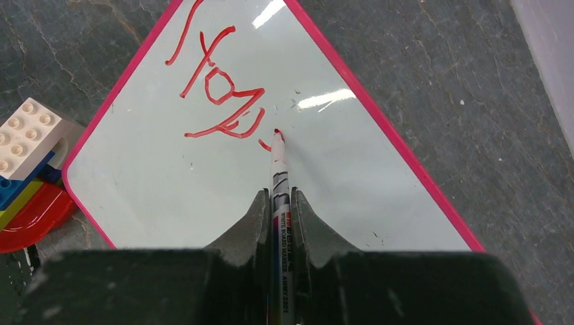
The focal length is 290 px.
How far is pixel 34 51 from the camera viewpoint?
1.051 ft

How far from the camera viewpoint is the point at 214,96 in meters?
0.196

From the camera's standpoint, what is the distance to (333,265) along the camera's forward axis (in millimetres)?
38

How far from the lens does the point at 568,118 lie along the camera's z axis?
44.6 centimetres

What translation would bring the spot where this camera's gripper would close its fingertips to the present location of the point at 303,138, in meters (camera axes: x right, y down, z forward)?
(0.013, -0.032, 0.032)

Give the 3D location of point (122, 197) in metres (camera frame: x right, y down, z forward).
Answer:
(-0.146, 0.030, 0.260)

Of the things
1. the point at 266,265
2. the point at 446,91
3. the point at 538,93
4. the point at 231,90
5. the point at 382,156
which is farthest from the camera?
the point at 538,93

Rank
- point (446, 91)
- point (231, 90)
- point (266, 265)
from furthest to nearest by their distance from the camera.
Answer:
point (446, 91) > point (231, 90) > point (266, 265)

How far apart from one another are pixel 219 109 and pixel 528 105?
0.475 m

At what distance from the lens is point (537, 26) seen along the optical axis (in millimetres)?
452

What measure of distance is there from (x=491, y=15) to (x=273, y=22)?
0.446m

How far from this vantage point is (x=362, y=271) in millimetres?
33

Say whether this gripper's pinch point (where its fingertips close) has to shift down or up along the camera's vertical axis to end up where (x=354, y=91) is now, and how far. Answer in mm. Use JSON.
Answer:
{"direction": "up", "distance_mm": 57}

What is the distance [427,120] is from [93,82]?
16.50 inches

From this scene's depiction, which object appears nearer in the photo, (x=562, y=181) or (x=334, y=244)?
(x=334, y=244)

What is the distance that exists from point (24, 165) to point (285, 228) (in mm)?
251

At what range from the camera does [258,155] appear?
0.647 ft

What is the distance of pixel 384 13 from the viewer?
40.8 cm

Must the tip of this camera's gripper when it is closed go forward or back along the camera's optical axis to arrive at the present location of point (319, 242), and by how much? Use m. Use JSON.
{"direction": "back", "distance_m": 0.068}

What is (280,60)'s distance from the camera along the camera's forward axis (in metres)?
0.172

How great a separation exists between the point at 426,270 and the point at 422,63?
0.443 m

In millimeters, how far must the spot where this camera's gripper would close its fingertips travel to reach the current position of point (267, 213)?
38

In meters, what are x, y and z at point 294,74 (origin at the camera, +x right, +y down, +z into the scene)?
(0.005, -0.052, 0.172)

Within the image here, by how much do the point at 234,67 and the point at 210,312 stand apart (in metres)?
0.164

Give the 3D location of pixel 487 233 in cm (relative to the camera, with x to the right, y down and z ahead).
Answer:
(27.6, 9.5, 39.8)

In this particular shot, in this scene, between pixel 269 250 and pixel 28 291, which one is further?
pixel 269 250

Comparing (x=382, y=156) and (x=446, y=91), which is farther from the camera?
(x=446, y=91)
